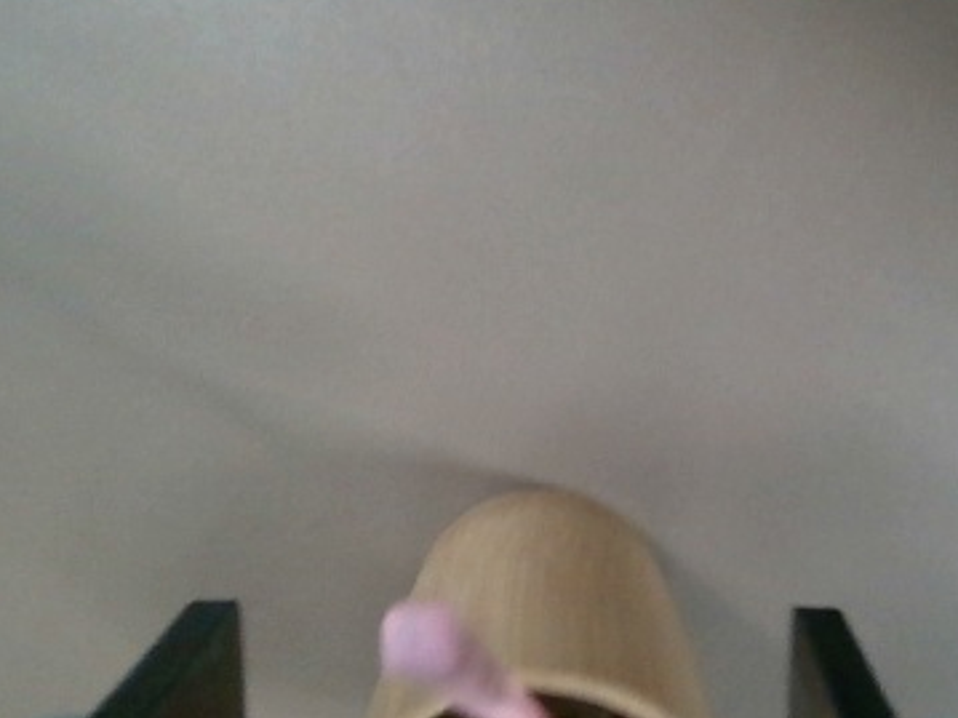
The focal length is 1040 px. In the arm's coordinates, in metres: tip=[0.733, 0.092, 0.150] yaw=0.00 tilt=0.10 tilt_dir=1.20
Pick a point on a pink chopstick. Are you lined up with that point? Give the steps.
Pink chopstick: at (460, 665)
Going straight down, the gripper lands at: (535, 452)
Gap right in the picture ≈ -0.013 m
Gap up in the picture ≈ -0.017 m
Picture right, in the arm's axes = (cos(yaw), sin(yaw)) = (cos(0.00), sin(0.00)) = (1.000, 0.000)
Picture up, in the arm's axes = (-sin(yaw), cos(yaw)) = (0.000, 1.000)
Move = gap right × picture right + gap up × picture up = -0.013 × (1.000, 0.000) + (-0.017) × (0.000, 1.000) = (-0.013, -0.017) m
Target = tip + move = (0.733, 0.092) + (-0.013, -0.017) = (0.720, 0.075) m
Distance to move = √((-0.013)² + (-0.017)²) = 0.021 m
Lined up (within 0.02 m)? 0.021 ≥ 0.02, so no
